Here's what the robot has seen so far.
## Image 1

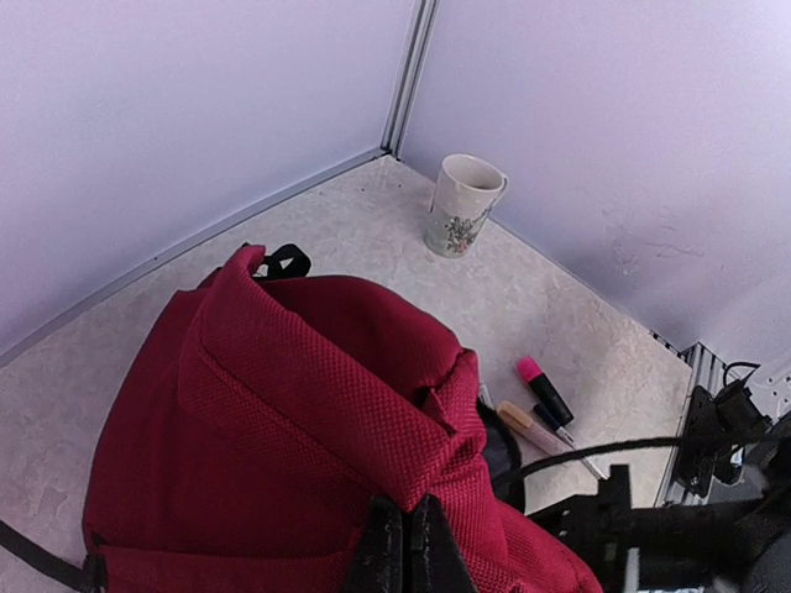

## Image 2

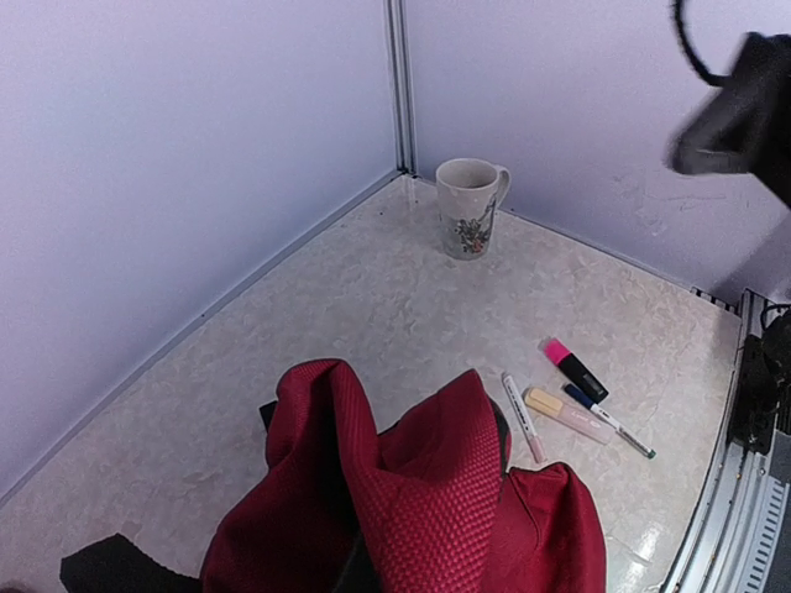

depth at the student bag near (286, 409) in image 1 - 0.100 metres.
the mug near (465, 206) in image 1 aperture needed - 0.086 metres.
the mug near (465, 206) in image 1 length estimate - 0.159 metres.
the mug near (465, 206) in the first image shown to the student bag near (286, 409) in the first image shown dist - 0.529 metres.
